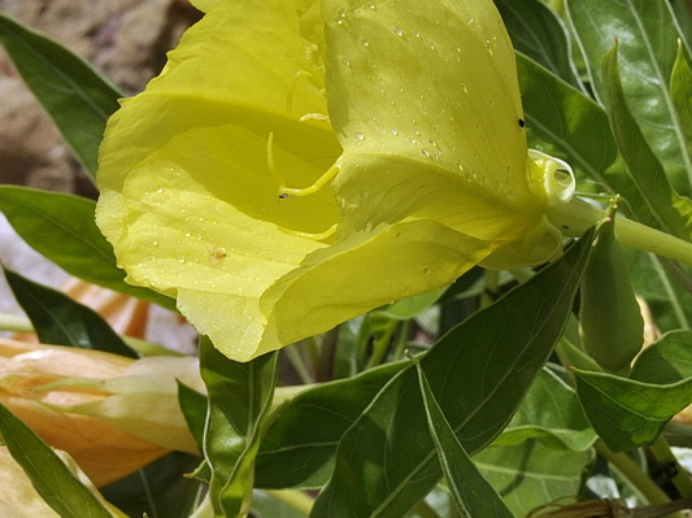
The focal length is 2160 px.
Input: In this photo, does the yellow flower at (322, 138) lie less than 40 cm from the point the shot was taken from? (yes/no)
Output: yes
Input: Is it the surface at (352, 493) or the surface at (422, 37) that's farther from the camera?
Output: Probably the surface at (352, 493).
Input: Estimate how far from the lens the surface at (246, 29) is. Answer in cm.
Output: 26.5 cm from the camera.
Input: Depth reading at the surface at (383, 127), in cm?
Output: About 24.4 cm from the camera.
